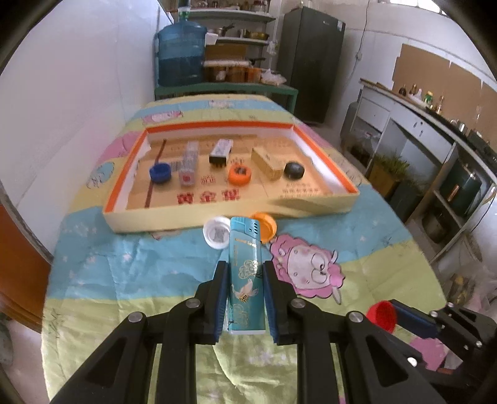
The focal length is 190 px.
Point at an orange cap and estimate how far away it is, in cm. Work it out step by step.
Location: (266, 225)
Edges: (259, 212), (271, 239)
Size in the image = √((271 - 259)² + (239 - 212)²) = 30 px
Physical size ≈ 3.0 cm
Distance = focal length × physical size / size in the image = 190 × 3.0 / 30 = 19.0 cm
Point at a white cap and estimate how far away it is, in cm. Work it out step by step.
Location: (216, 231)
Edges: (216, 216), (216, 249)
Size in the image = 249 - 216 = 33 px
Physical size ≈ 3.2 cm
Distance = focal length × physical size / size in the image = 190 × 3.2 / 33 = 18.4 cm
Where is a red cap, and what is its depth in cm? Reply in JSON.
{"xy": [381, 316], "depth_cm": 9.7}
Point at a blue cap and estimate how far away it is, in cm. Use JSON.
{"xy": [160, 172], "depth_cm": 23.0}
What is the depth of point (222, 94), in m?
0.652
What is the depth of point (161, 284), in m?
0.147
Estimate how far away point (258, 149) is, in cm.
27.8
